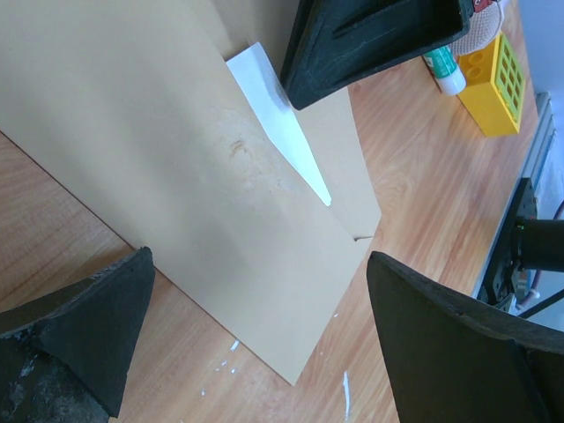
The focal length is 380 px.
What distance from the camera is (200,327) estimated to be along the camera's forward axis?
0.169 m

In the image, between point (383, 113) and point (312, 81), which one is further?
point (383, 113)

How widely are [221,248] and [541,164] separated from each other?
0.615 m

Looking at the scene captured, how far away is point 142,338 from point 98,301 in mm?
61

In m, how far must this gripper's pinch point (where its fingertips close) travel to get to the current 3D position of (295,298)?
0.070

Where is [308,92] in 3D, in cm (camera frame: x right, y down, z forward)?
(1.2, -5.6, 18.0)

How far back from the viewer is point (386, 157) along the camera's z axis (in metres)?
0.282

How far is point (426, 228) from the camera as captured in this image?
1.081ft

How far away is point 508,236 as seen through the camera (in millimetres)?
464

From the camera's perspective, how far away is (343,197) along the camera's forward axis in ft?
0.788

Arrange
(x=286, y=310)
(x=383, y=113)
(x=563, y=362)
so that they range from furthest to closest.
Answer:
(x=383, y=113)
(x=286, y=310)
(x=563, y=362)

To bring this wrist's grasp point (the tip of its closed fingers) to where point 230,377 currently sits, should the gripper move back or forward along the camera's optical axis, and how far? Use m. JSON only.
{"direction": "forward", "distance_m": 0.032}

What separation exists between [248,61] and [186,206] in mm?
77

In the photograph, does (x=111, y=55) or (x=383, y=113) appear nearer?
(x=111, y=55)

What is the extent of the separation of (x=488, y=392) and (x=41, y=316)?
0.092 meters

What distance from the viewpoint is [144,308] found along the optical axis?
139 mm

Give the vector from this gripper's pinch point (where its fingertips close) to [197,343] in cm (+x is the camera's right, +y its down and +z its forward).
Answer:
(-2.9, 4.0, 1.9)

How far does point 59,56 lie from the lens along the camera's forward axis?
12.7 centimetres

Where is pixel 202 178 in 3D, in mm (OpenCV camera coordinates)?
(-35, -15, 167)

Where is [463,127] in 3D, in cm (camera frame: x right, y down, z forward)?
(18.0, -8.3, 38.6)

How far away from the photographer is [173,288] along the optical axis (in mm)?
160

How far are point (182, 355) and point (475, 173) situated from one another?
14.34 inches

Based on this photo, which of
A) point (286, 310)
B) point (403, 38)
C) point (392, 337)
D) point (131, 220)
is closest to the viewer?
point (392, 337)

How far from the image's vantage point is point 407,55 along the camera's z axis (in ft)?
0.555

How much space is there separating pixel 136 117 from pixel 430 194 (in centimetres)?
26.3

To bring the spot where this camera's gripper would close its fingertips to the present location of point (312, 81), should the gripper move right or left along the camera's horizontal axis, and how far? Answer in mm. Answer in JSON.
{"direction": "right", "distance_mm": 23}

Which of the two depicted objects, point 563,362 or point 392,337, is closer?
point 563,362
